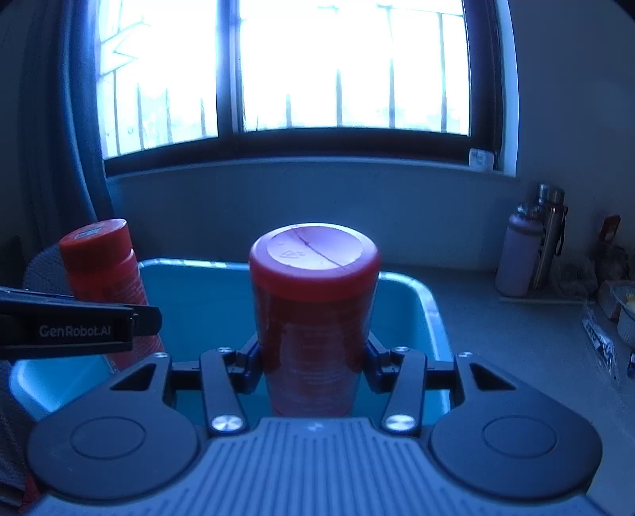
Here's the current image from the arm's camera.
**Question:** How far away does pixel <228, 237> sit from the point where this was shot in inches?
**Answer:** 29.9

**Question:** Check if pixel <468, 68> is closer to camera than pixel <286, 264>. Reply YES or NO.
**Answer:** NO

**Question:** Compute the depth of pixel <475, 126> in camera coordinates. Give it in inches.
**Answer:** 24.1

